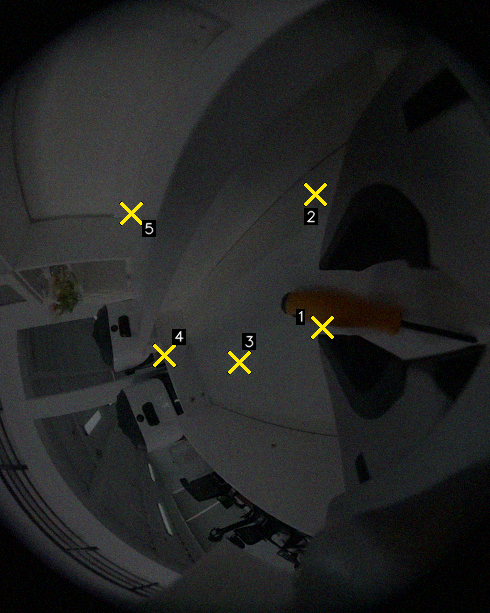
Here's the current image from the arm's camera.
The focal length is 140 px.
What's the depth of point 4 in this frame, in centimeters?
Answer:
about 33.6 centimetres
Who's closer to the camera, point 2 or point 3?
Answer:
point 2
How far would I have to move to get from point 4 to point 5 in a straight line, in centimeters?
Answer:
about 64.5 centimetres
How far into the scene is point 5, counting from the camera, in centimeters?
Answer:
about 48.1 centimetres
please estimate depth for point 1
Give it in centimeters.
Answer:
about 13.2 centimetres
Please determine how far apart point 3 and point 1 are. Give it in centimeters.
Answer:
about 15.5 centimetres
